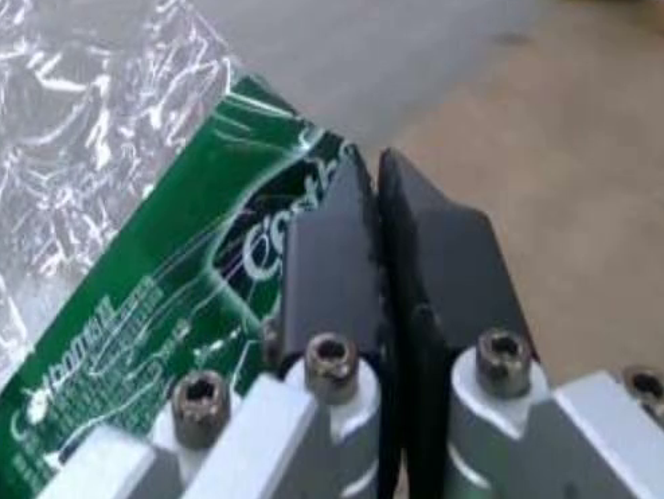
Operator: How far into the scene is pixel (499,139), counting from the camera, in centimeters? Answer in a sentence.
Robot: The camera sees pixel (499,139) at a depth of 99 cm.
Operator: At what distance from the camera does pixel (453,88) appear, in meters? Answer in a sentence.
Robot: Measured from the camera, pixel (453,88) is 1.11 m away.
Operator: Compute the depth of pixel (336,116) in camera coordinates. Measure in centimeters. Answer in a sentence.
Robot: Along the camera's viewing axis, pixel (336,116) is 112 cm out.
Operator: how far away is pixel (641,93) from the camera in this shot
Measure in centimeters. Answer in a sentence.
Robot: The range from the camera to pixel (641,93) is 101 cm.
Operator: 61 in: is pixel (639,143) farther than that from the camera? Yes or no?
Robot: no
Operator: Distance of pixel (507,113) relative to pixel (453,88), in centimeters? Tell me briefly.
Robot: Straight-line distance, pixel (453,88) to pixel (507,113): 12 cm.
